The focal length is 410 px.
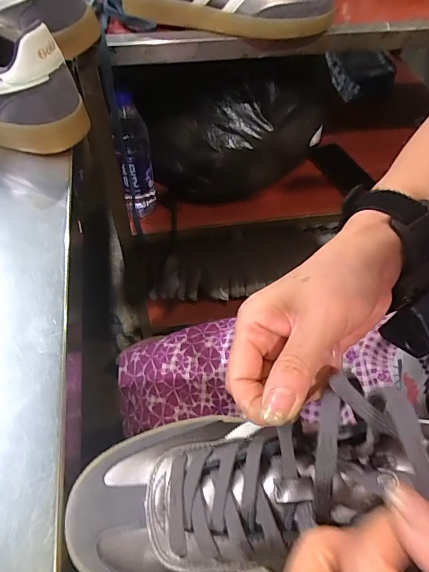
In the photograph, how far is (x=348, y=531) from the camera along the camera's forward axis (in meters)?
0.153

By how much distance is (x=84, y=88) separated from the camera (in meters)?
0.508

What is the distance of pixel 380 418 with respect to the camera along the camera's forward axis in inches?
7.30

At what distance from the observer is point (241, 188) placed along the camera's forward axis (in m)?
0.780

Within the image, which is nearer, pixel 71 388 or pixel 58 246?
pixel 58 246

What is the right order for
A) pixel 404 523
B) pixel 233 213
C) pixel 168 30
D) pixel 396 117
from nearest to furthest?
pixel 404 523 → pixel 168 30 → pixel 233 213 → pixel 396 117

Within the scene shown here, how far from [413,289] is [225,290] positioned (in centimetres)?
80.8

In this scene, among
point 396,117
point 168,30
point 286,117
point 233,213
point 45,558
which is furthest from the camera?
point 396,117

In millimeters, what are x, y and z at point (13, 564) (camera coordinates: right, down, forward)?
(-455, 631, 920)

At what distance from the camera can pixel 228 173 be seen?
2.411 ft

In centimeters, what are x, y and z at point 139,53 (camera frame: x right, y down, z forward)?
(-9.1, -28.2, 49.3)

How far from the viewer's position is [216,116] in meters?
0.702

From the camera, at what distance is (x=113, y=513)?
21.0 cm

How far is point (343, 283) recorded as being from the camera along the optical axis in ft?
0.680

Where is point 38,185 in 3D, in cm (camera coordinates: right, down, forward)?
(-18.9, -10.8, 43.6)

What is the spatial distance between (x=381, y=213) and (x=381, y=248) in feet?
0.081

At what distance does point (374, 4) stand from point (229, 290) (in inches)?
25.95

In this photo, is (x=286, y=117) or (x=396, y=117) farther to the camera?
(x=396, y=117)

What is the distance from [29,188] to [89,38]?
182 mm

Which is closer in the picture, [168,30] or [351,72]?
[168,30]

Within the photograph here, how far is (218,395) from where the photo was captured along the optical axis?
1.396 feet

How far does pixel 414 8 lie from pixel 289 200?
0.350 m

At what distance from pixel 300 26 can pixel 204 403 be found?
0.449 m
